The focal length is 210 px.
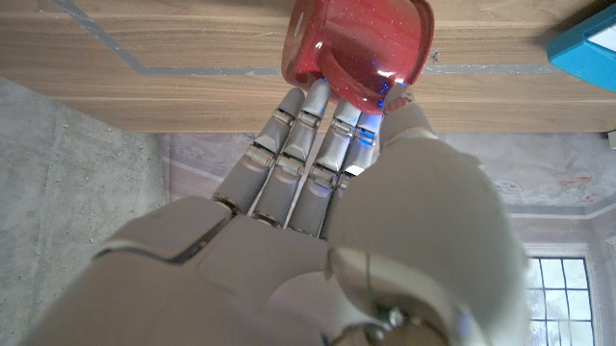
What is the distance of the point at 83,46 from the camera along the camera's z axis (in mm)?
270

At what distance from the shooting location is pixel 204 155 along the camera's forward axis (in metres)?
0.563

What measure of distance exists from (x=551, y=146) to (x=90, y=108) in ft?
3.572

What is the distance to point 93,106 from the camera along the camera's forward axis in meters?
0.416

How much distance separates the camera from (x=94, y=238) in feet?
1.555

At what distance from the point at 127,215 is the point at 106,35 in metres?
0.465

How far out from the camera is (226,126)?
0.523 metres

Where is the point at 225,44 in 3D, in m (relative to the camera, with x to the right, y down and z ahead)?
(-0.108, -0.157, 0.268)

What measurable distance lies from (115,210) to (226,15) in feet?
1.778

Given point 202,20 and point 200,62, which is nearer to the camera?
point 202,20

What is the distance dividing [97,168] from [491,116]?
89.2 centimetres

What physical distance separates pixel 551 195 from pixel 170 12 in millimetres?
855

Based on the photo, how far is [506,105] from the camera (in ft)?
1.420

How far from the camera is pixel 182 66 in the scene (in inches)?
12.12

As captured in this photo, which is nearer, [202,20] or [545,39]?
[202,20]

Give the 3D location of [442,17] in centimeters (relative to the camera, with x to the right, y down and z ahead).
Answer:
(14.3, -16.5, 23.5)

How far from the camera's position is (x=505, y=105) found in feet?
1.420

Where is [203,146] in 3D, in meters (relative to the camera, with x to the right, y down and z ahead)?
(-0.286, -0.083, 0.565)

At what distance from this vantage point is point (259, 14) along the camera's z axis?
229mm

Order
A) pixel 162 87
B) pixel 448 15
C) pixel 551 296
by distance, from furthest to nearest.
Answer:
pixel 551 296, pixel 162 87, pixel 448 15

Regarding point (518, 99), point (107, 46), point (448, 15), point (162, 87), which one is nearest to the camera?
point (448, 15)

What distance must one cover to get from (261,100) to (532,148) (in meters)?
0.710

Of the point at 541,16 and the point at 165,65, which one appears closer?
the point at 541,16
